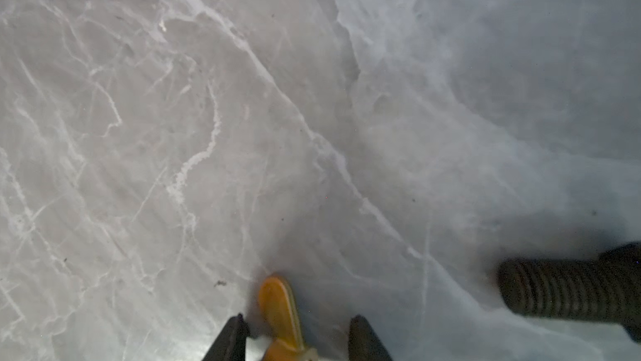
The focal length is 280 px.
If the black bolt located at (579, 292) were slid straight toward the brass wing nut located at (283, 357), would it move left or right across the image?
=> left
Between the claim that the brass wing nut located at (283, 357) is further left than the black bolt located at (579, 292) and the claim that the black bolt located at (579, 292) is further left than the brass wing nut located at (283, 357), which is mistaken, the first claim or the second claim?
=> the second claim
